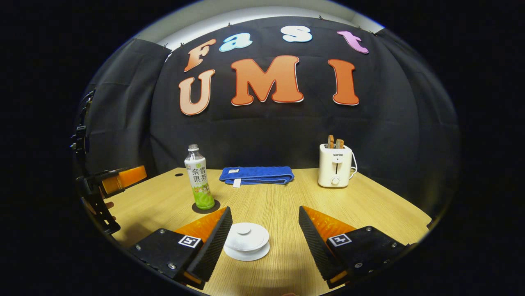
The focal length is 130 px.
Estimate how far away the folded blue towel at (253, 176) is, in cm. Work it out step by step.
Physical span ≈ 34.8 cm
Edge pixels: (219, 177), (294, 176)
Span in the image = √((294 − 219)² + (177 − 176)²) = 75 px
Depth = focal length × physical span / span in the image = 130 × 34.8 / 75 = 60.3 cm
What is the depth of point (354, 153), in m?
0.604
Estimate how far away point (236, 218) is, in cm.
30.6
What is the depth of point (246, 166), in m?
0.756
